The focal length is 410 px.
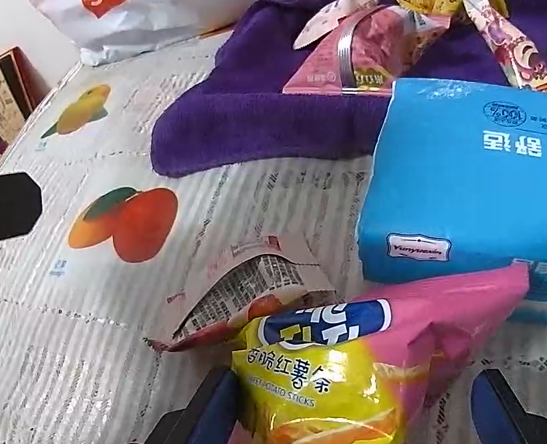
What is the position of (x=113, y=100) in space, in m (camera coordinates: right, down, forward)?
(-0.149, -0.111, 0.346)

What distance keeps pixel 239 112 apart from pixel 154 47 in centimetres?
23.9

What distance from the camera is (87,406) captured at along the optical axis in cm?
17.0

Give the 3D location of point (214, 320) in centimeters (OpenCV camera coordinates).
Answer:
(-2.1, 3.4, 14.1)

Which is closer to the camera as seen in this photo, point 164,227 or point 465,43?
point 164,227

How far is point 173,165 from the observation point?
0.805ft

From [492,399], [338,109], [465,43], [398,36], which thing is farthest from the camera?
[465,43]

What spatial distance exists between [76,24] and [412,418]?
0.466 meters

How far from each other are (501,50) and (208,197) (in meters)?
0.199

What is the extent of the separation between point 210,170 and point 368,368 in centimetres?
18.0

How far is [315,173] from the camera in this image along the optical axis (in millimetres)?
219

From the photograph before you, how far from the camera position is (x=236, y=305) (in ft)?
0.459

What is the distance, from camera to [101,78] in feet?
1.285

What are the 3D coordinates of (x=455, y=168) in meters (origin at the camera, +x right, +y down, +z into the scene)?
(0.058, -0.019, 0.124)

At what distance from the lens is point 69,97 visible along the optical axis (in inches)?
15.37

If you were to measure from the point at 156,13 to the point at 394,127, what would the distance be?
1.045 feet

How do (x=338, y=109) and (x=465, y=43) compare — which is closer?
(x=338, y=109)

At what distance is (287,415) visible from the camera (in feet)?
0.297

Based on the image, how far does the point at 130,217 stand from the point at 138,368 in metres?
0.096

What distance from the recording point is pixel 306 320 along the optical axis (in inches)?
4.08

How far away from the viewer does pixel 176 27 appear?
0.376 m

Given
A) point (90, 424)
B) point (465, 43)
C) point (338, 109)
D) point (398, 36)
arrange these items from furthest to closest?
point (465, 43) > point (398, 36) > point (338, 109) > point (90, 424)

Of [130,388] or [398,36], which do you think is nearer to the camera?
[130,388]
